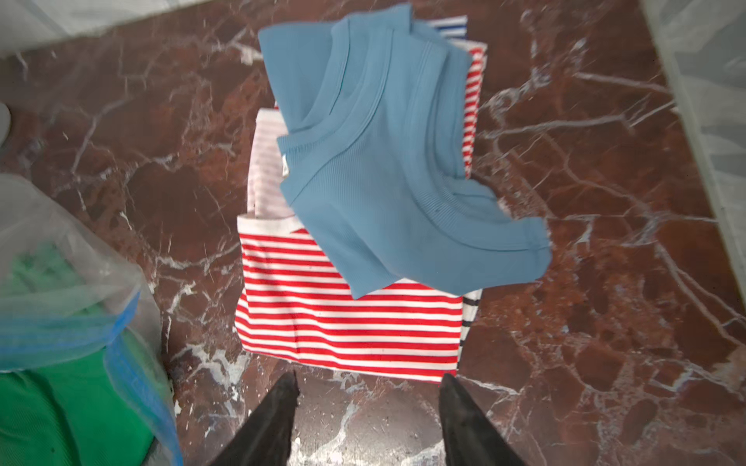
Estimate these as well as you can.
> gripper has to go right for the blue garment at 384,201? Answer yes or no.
Yes.
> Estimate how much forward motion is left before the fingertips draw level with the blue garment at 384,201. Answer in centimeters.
12.5 centimeters in the pointing direction.
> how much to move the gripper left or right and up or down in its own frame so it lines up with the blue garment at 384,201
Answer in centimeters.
It's 1.4 centimeters to the right and 2.0 centimeters up in the gripper's frame.
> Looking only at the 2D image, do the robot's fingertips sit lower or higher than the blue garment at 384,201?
The robot's fingertips are lower in the 2D image.
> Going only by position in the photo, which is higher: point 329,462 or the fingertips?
The fingertips are higher in the photo.
